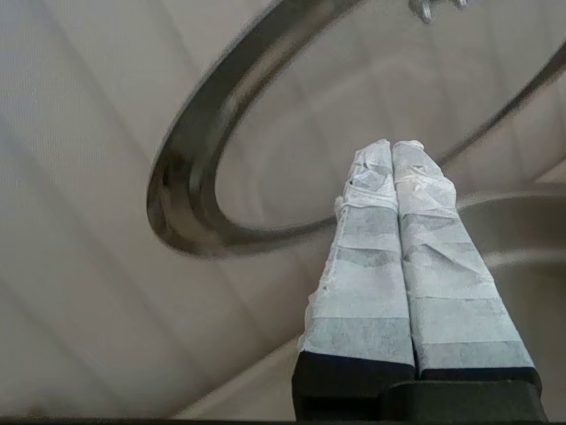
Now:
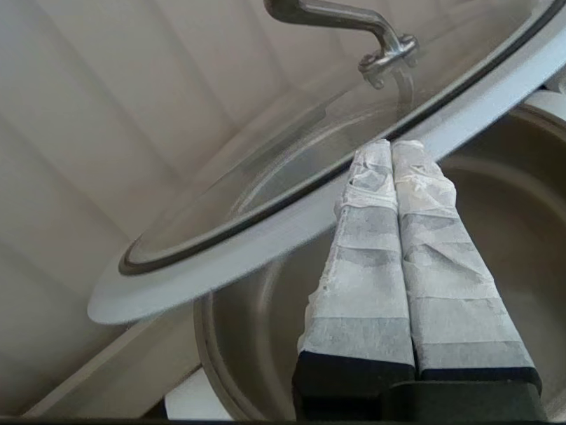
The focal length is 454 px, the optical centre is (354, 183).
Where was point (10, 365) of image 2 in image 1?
[114, 402]
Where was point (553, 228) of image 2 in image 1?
out of view
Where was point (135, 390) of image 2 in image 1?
out of view
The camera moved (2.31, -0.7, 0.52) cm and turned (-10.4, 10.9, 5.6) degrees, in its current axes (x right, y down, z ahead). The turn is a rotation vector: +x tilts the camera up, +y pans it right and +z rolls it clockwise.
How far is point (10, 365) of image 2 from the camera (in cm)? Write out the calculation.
Same point in image 1: (114, 402)
Lens distortion: too large to triangulate
Depth by eye: about 42.2 cm
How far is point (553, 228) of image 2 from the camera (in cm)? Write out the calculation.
Same point in image 1: out of view, so can't triangulate
Depth by eye: about 38.2 cm
